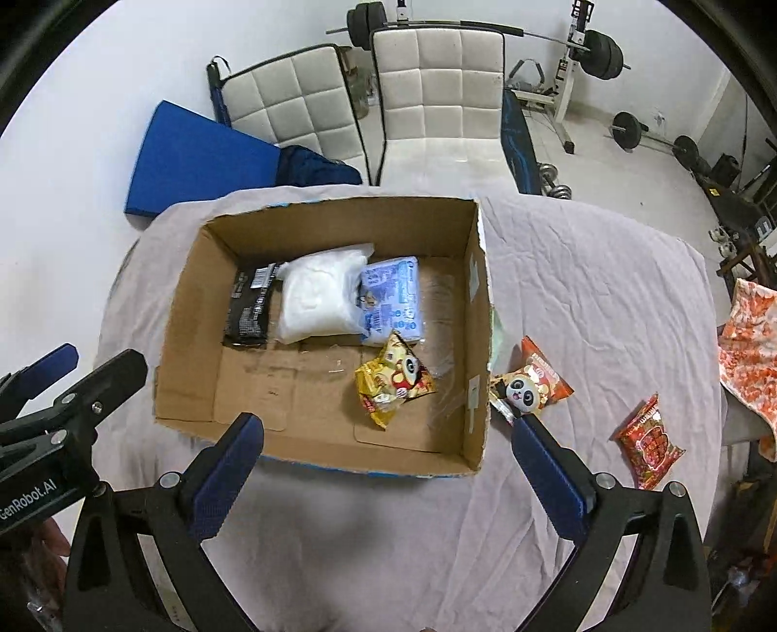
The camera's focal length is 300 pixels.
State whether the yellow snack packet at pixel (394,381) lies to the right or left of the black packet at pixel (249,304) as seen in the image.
right
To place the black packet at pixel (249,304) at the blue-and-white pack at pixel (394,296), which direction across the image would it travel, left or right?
right
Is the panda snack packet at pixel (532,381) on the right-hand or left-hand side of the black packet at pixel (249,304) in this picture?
right
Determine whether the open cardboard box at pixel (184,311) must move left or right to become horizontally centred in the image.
right
